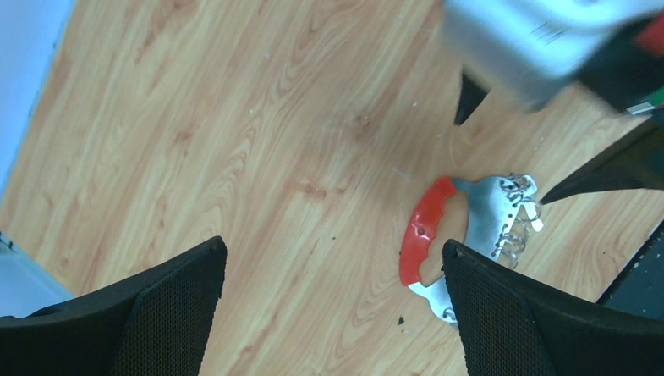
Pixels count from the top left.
Q1. Distance of point [94, 35] relative to point [294, 232]?
A: 38 centimeters
B: 19 centimeters
A1. A

Q2. Which is nearer to the camera, would you say: point [332, 63] or point [148, 158]?
A: point [148, 158]
B: point [332, 63]
A2. B

Q3. From the camera's point of view, which is nearer: point [86, 167] or point [294, 232]?
A: point [86, 167]
B: point [294, 232]
A3. B

Q4. If I drew a straight line from point [332, 63] to point [436, 134], how long would it be?
A: 26 centimeters
B: 13 centimeters
A4. B

Q5. Give the depth of point [94, 35] relative to the camera.
A: 49 centimeters
B: 28 centimeters
A5. A

Q6. Need the farther of point [436, 134] and point [533, 31] from the camera.
A: point [533, 31]
B: point [436, 134]
A6. B

